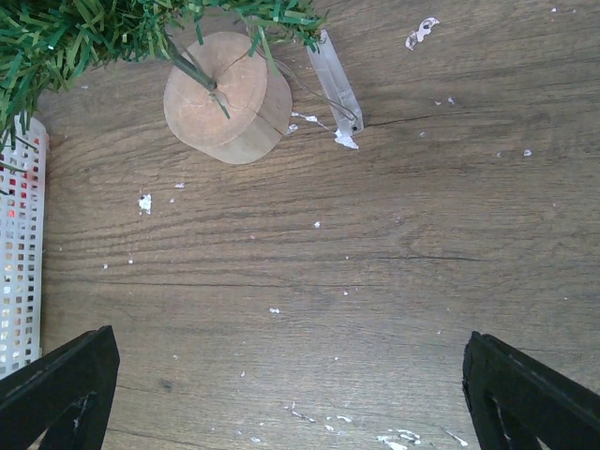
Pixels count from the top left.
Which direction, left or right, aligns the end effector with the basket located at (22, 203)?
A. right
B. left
B

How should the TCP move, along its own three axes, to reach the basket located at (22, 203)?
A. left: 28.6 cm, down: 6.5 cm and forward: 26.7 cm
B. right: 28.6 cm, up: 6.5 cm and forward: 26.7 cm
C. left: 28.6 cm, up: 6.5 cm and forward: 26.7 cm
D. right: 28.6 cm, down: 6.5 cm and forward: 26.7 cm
A

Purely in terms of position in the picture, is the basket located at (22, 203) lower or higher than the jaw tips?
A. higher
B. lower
A

